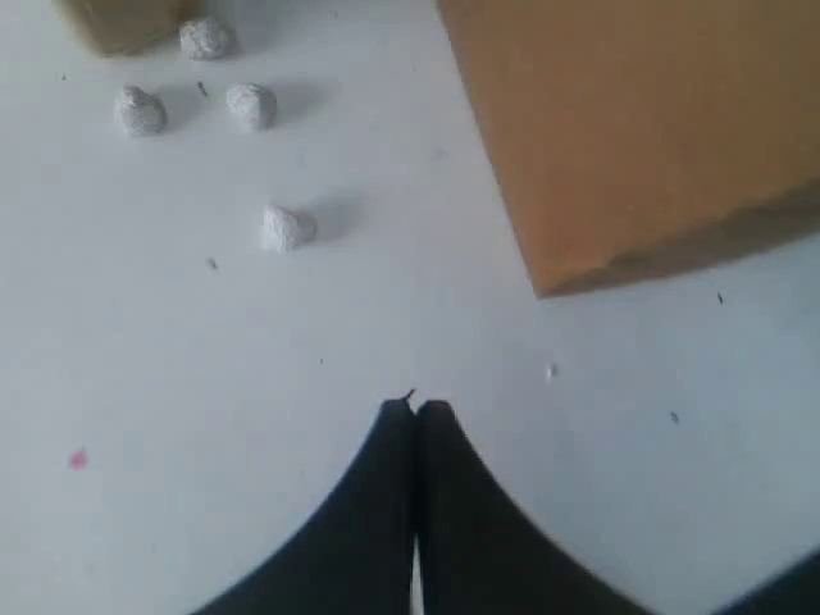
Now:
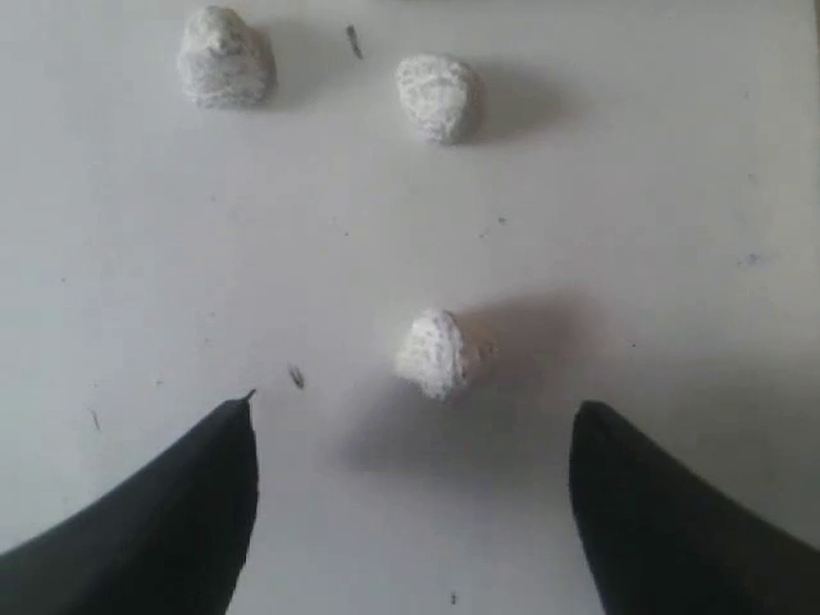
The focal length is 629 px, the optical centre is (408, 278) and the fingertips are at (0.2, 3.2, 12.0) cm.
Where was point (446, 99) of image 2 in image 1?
[250, 103]
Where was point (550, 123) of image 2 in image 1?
[313, 107]
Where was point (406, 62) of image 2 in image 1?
[229, 91]
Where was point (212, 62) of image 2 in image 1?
[132, 111]
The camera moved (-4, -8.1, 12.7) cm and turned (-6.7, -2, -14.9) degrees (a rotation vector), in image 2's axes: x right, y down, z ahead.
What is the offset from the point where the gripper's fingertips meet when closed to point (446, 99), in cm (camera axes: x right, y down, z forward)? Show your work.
Same point in image 1: (250, 103)
Lens distortion: small
Corrected for the turn = (250, 103) rotated by (6.7, 2, 14.9) degrees = (328, -11)
Shift in x = 328 - 446 = -118 px
Pixels from centre = 328 - 408 = -80 px
Depth = (focal length * move right - pixels from centre * move ahead) / shift = (629 * (-4) - (-80) * 12.7) / (-118) = (-2516 - (-1016)) / (-118) = -1500 / (-118) = 12.7 cm
Right of the camera = (x - centre x) * depth / focal length = (446 - 408) * 12.7 / 629 = 0.8 cm
Down from the camera = (y - centre y) * depth / focal length = (99 - 278) * 12.7 / 629 = -3.6 cm
Offset = (right, down, depth) - fingertips = (0.8, -3.6, 12.7) - (0.2, 3.2, 12.0) = (0.6, -6.8, 0.7) cm
Between the fingers? no
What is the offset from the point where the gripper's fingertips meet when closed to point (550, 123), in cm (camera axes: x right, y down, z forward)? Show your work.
Same point in image 1: (313, 107)
Lens distortion: small
Corrected for the turn = (313, 107) rotated by (6.7, 2, 14.9) degrees = (390, 10)
Shift in x = 390 - 550 = -160 px
Pixels from centre = 390 - 408 = -18 px
Depth = (focal length * move right - pixels from centre * move ahead) / shift = (629 * (-4) - (-18) * 12.7) / (-160) = (-2516 - (-228.6)) / (-160) = -2287.4 / (-160) = 14.3 cm
Right of the camera = (x - centre x) * depth / focal length = (550 - 408) * 14.3 / 629 = 3.2 cm
Down from the camera = (y - centre y) * depth / focal length = (123 - 278) * 14.3 / 629 = -3.5 cm
Offset = (right, down, depth) - fingertips = (3.2, -3.5, 14.3) - (0.2, 3.2, 12.0) = (3.0, -6.7, 2.3) cm
Between the fingers? no
